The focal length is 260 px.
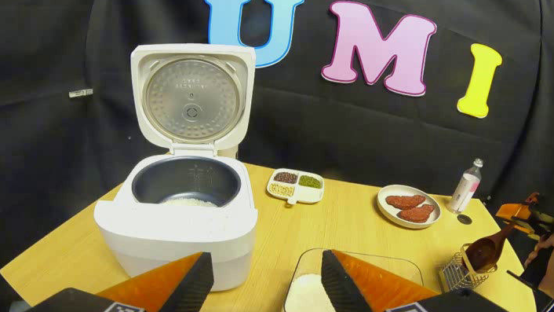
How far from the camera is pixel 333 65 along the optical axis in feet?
2.428

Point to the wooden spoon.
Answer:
(483,251)

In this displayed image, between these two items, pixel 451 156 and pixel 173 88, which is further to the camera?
pixel 451 156

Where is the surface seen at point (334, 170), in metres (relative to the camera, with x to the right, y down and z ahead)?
(0.211, 0.060, 0.900)

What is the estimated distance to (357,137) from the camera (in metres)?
0.833

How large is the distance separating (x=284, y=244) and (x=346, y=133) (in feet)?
1.609

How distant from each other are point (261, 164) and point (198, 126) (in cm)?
44.9

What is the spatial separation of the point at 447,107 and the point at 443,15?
0.372m

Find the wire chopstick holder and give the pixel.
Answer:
[459, 277]

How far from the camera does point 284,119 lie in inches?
33.27

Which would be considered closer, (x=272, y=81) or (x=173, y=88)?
(x=173, y=88)

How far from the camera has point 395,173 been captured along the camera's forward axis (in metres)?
0.867

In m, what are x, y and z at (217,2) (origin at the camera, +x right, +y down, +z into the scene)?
(-0.196, -0.590, 0.688)

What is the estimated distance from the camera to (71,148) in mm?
753

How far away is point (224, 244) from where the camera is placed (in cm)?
28.4

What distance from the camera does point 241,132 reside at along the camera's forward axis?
0.529m

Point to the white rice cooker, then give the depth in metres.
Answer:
[176,231], 0.275 metres

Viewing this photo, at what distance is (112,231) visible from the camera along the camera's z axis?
25.1 cm

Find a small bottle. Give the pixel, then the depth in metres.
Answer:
(465,186), 0.614 metres

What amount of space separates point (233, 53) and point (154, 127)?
0.794 feet

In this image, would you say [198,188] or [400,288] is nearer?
[400,288]
